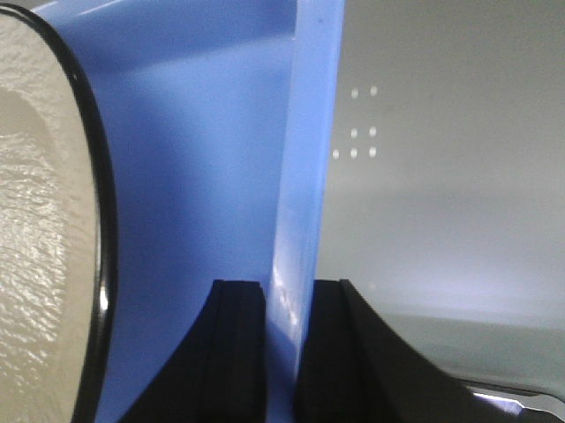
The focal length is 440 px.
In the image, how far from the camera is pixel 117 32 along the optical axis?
18.0 centimetres

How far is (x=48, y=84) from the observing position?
0.133m

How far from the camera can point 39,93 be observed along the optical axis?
0.143 meters

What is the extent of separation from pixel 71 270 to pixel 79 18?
0.103 meters

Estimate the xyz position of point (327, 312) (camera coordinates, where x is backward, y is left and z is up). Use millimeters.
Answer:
(-92, -10, -24)

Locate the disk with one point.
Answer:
[44, 221]

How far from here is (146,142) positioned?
194mm

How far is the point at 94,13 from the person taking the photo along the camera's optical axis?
0.565ft

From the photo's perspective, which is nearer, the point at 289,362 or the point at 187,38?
the point at 289,362

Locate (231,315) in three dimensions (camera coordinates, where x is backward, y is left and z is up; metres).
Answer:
(-0.091, 0.010, -0.024)

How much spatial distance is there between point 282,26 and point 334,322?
10.9 centimetres

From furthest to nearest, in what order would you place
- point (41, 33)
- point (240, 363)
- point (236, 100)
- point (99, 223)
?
point (236, 100) > point (41, 33) > point (99, 223) > point (240, 363)

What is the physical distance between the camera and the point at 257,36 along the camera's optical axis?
16.3 cm

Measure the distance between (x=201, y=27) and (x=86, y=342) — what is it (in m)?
0.121

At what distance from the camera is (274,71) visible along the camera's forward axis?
0.161m

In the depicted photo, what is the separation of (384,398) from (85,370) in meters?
0.070

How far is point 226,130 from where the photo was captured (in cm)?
17.2

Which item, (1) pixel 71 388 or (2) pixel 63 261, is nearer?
(1) pixel 71 388
